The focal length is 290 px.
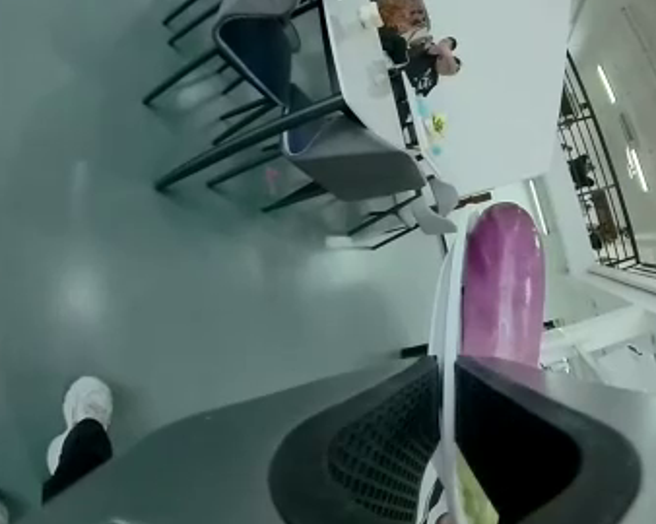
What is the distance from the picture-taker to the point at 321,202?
7.333 feet

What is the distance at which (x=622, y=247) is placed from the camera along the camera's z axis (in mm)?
3875

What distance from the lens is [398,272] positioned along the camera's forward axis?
3434 mm

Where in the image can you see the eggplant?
(501, 278)

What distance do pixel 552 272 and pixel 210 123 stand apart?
22.321 feet

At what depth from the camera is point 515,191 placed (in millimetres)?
5491

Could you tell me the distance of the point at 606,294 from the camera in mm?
2904

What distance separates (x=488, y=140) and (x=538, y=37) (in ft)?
6.41

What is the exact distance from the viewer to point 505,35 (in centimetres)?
303.5

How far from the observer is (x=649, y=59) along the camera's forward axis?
292.6 cm

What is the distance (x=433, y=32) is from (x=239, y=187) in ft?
13.84

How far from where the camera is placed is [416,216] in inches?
86.30

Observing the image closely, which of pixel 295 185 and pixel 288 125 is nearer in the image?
pixel 288 125

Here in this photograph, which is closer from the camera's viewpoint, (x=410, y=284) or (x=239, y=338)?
(x=239, y=338)

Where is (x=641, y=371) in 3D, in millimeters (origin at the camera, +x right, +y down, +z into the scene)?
(2075, 921, 1265)

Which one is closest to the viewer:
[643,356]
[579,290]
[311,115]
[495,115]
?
[311,115]

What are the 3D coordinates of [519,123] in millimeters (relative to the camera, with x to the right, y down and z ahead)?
(2542, -1936, 3161)

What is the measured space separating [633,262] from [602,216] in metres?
1.19
